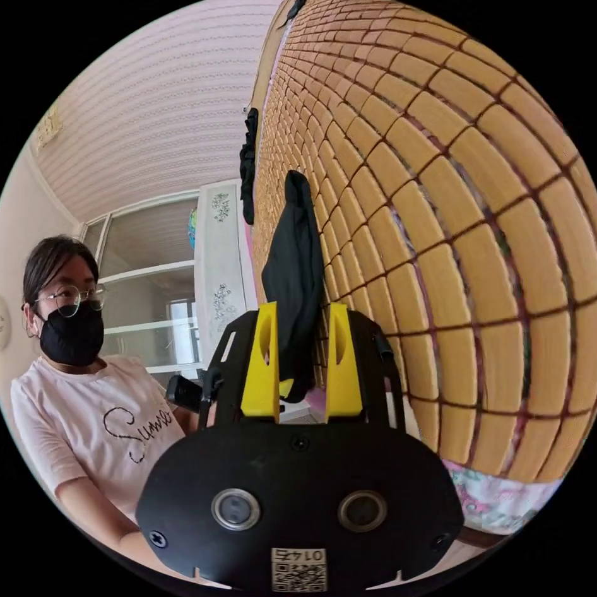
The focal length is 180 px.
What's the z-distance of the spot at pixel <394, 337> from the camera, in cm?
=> 12.2 cm.
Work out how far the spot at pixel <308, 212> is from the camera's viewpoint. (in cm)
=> 23.8 cm.
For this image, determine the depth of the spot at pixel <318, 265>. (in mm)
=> 227 mm.
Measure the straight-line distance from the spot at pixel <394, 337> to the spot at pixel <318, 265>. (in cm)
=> 13.6 cm.
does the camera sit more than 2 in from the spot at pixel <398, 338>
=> Yes.
